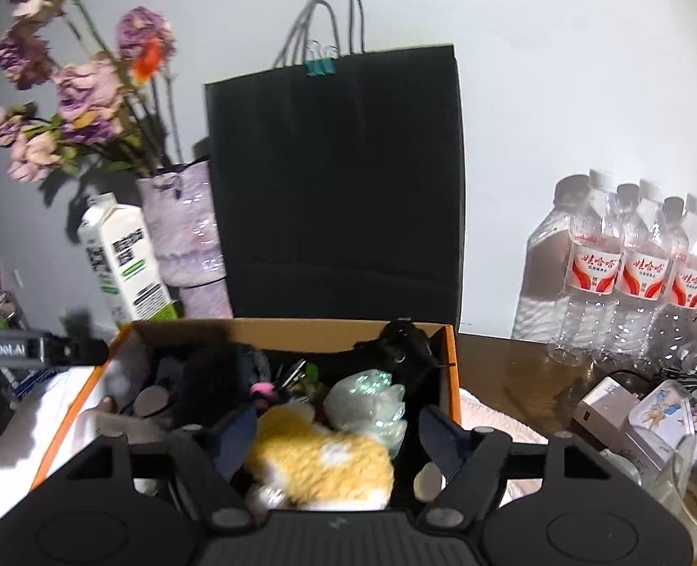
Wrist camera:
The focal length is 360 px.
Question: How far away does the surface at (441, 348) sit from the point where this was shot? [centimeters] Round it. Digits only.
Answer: 28

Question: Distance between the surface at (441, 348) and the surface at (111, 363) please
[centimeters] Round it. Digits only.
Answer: 32

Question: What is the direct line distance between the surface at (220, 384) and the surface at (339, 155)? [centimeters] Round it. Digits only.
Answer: 22

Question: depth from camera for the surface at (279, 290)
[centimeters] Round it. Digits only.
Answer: 39

